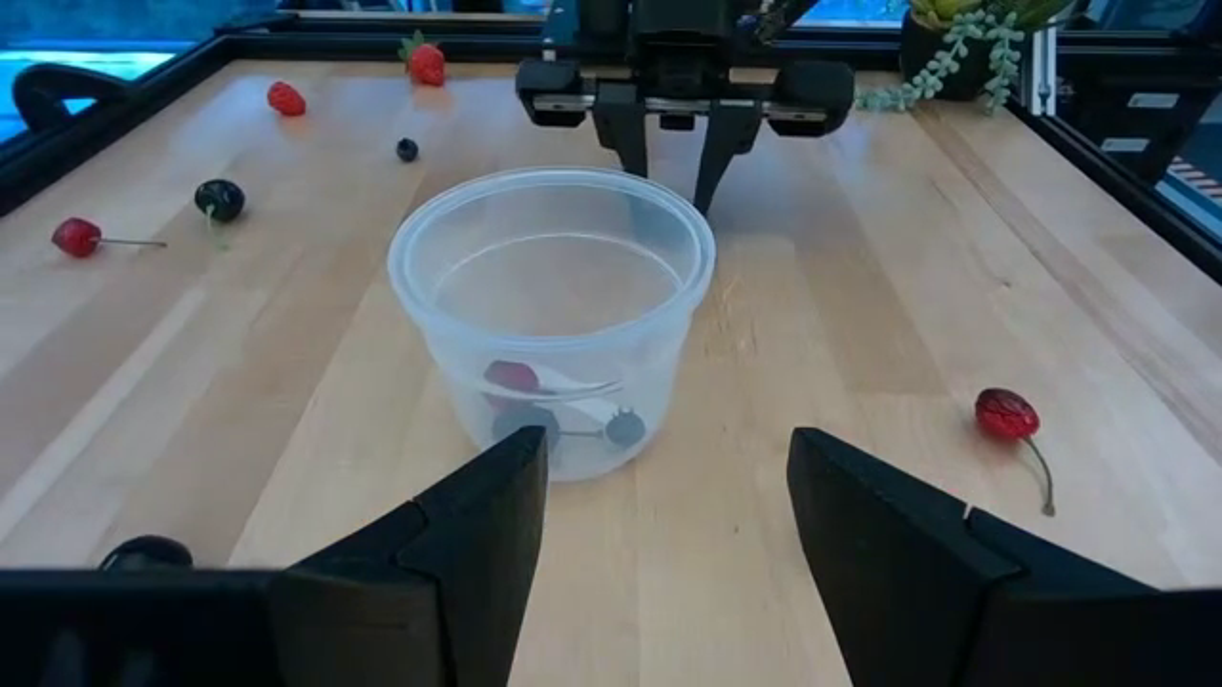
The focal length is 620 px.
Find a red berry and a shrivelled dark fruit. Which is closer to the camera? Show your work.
Red berry: at (1007, 418), depth ≈ 24.7 cm
Shrivelled dark fruit: at (625, 428), depth ≈ 21.8 cm
Depths: 21.8 < 24.7
Closer to the camera: shrivelled dark fruit
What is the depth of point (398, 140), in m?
0.46
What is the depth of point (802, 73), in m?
0.33
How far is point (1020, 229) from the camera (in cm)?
38.2
